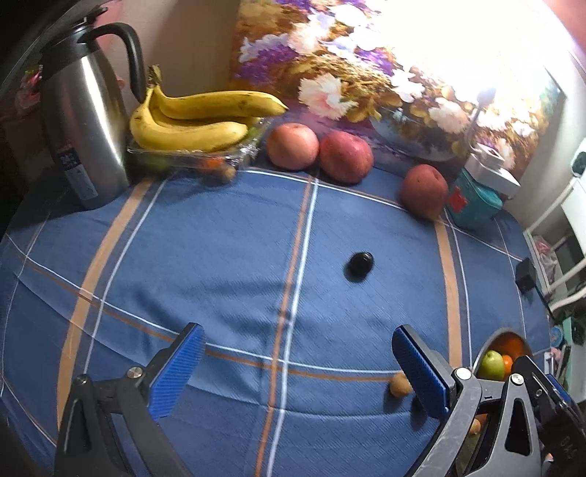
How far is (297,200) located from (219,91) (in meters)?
0.223

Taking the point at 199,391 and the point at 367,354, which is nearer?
the point at 199,391

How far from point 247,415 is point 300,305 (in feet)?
0.369

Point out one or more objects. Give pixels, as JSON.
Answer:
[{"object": "steel kettle", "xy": [84, 128]}]

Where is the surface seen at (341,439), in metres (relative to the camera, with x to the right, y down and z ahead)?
(0.040, 0.160, 0.149)

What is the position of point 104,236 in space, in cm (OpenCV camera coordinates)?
(-23.6, -2.6, 20.2)

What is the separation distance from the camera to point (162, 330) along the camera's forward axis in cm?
17.1

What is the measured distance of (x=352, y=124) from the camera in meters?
0.292

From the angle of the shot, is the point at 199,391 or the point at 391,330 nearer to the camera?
the point at 199,391

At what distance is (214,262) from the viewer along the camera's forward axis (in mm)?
213

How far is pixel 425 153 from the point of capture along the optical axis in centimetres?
30.3

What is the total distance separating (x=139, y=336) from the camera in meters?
0.163

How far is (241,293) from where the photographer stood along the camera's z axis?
0.666 feet

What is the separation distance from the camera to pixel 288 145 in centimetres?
26.2

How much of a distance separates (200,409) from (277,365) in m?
0.080

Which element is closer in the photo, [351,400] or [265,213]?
[351,400]

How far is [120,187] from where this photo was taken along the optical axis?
0.230 metres

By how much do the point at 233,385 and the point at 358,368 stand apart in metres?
0.112
